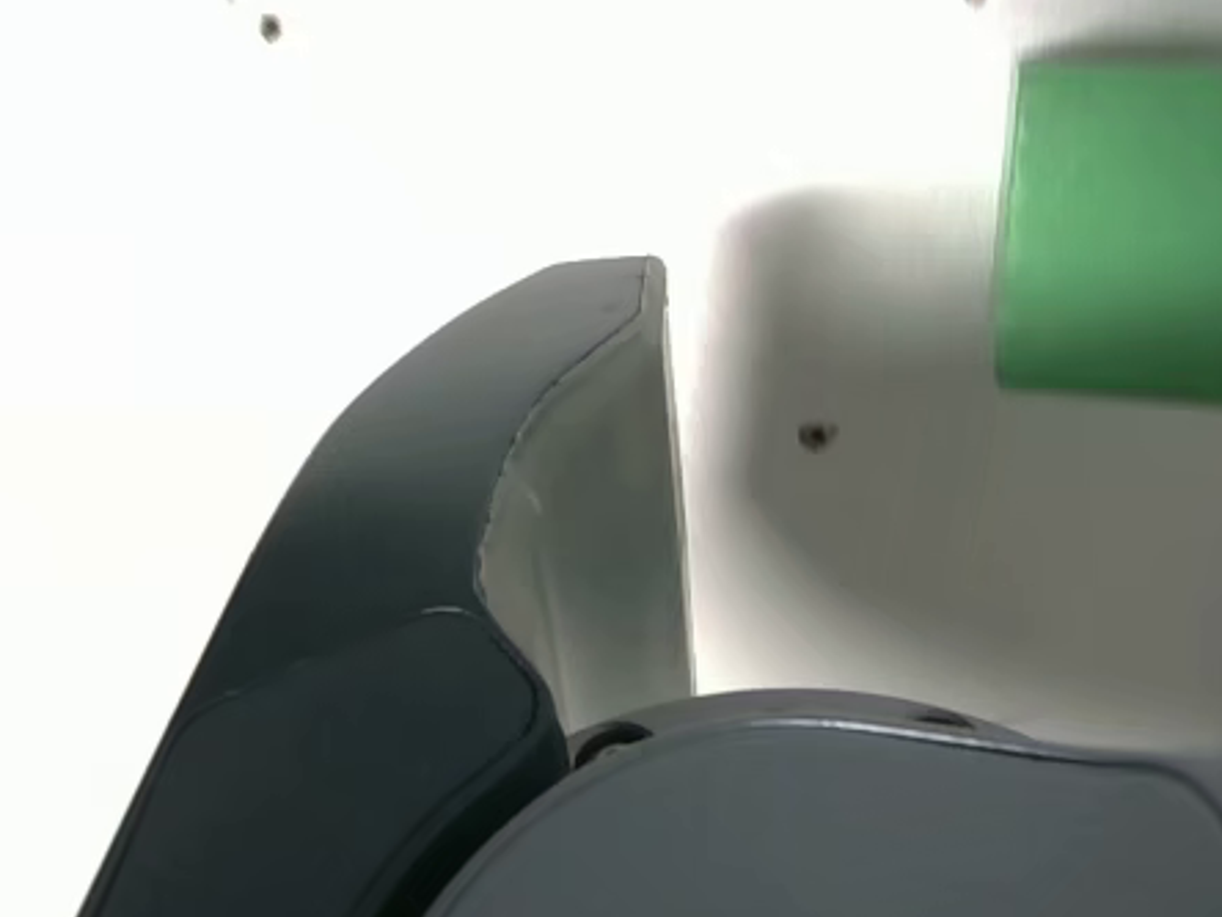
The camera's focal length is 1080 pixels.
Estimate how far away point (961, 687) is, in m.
0.191
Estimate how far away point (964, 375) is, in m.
0.175
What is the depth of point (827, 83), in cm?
16.8
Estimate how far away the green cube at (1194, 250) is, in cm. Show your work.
Real size ≈ 4.6 cm
Edges: (1183, 398), (1210, 66)
Size in pixels = sqrt((1210 - 1183)^2 + (398 - 66)^2) = 333 px
Distance = focal length * real size / size in pixels = 1080 * 4.6 / 333 = 14.9 cm
